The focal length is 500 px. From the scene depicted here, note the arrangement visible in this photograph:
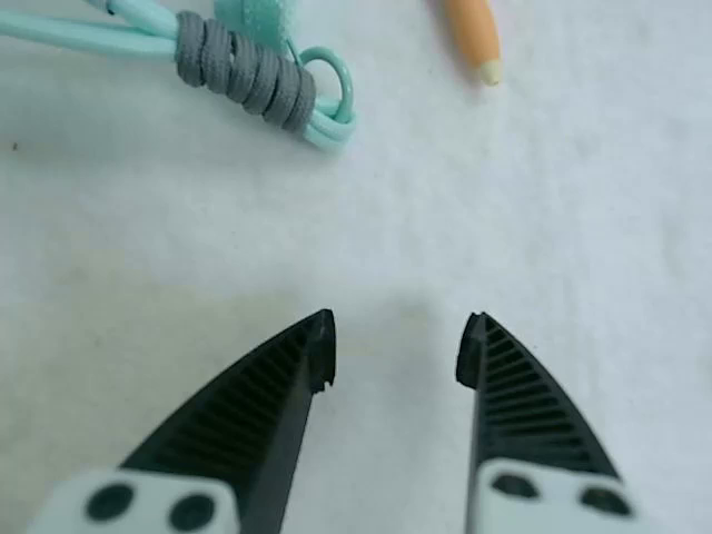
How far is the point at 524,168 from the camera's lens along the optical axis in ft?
0.559

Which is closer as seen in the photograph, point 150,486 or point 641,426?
point 150,486

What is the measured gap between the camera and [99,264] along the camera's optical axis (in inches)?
6.23

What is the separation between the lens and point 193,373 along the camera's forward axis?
0.509ft

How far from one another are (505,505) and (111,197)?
0.145 metres

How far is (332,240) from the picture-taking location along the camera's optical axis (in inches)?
6.43

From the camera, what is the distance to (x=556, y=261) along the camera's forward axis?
0.167 metres

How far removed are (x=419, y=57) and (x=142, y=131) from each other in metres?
0.096

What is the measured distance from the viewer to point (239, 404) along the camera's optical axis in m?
0.100

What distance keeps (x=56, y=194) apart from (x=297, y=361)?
10.4 centimetres

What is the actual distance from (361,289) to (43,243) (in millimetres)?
101

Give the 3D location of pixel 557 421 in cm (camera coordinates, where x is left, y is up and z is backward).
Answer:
(-3.5, -2.8, -9.3)

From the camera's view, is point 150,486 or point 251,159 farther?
point 251,159

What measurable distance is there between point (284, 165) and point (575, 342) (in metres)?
0.112

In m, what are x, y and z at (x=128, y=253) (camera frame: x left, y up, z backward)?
(0.075, 0.005, -0.159)

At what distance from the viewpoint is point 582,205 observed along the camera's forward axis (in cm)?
17.0

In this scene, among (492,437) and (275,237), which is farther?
(275,237)

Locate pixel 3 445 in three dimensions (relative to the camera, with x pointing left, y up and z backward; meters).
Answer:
(0.108, -0.053, -0.149)

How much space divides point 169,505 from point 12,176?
13.4cm

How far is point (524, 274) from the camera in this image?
16.6 centimetres

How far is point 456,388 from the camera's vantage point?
159 millimetres
